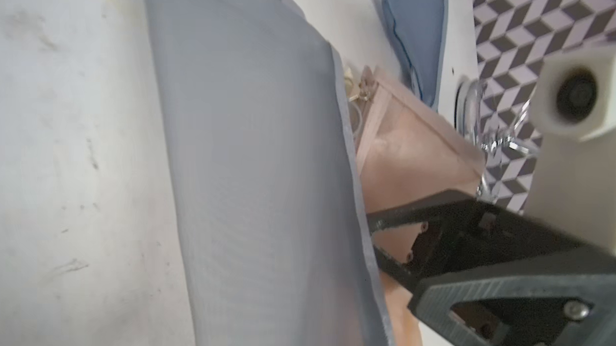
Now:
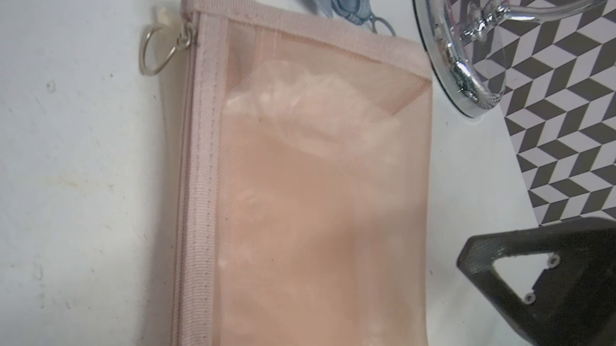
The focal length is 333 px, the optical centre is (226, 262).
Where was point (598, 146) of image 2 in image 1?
hidden
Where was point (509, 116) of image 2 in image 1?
hidden
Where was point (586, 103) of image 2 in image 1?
hidden
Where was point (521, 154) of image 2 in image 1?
hidden
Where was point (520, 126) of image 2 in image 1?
hidden
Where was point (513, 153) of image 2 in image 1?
hidden
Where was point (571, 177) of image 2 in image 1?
hidden
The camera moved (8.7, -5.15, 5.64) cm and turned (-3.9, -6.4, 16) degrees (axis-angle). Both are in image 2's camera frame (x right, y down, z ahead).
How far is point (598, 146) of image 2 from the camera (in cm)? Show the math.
Match in image 1: hidden, so can't triangulate
Depth ≈ 41.3 cm
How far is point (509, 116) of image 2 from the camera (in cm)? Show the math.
Match in image 1: hidden, so can't triangulate
Depth ≈ 44.2 cm
